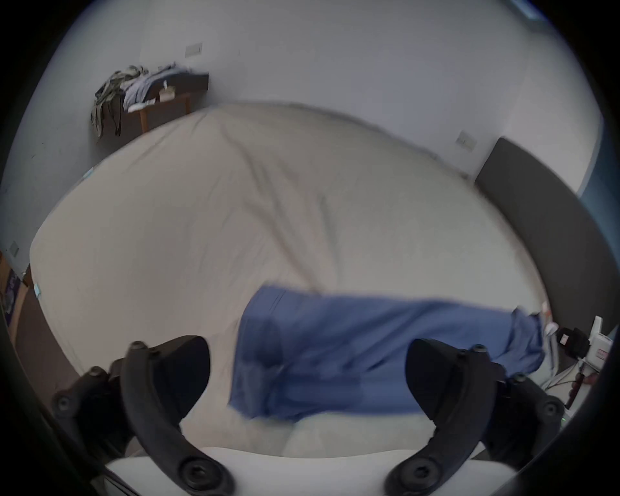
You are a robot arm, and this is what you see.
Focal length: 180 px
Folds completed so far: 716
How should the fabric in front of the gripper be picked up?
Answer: Pinch an edge and lift gently.
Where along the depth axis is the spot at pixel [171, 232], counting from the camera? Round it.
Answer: around 22 centimeters
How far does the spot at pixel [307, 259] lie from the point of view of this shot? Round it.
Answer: around 25 centimeters
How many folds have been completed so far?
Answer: 716 folds
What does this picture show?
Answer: A wide-angle view from a gripper shows a blue cloth lying on a large pale-covered surface in a white-walled room, with clothes piled on a wooden piece of furniture in the back corner.
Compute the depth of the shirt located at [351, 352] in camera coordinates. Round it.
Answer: around 19 centimeters
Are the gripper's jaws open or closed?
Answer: The gripper is open.
